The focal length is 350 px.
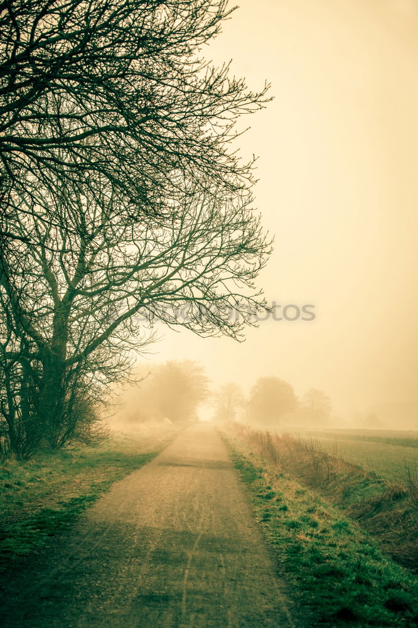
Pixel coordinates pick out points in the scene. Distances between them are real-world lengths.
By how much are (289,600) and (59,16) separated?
6.77 m

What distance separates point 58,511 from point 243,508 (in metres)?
3.46

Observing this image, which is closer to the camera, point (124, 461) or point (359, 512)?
point (359, 512)

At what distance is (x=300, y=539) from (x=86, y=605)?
3479mm

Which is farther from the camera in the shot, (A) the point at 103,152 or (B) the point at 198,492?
(B) the point at 198,492

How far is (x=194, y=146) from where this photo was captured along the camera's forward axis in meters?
5.01

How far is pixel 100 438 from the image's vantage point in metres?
15.0

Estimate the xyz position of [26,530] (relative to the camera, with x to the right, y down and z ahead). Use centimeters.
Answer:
(-260, 309, 497)

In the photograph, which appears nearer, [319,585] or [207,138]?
[319,585]

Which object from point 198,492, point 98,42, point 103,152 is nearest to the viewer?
point 98,42

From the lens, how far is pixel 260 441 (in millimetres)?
19156

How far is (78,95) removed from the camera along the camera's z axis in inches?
183

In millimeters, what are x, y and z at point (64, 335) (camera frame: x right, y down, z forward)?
(-4957, 742, 11938)

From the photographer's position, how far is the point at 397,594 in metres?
3.73

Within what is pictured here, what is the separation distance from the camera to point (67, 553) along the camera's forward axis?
163 inches

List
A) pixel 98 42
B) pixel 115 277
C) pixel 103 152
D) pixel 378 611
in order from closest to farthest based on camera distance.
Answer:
pixel 378 611, pixel 98 42, pixel 103 152, pixel 115 277

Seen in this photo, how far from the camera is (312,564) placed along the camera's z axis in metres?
4.40

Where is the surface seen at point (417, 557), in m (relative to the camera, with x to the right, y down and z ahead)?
(3.39, 3.95, 5.66)

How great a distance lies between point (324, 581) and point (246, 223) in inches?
408

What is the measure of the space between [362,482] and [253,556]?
23.7ft

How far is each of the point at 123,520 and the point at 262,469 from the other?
293 inches

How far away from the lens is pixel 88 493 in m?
7.22

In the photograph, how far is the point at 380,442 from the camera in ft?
104
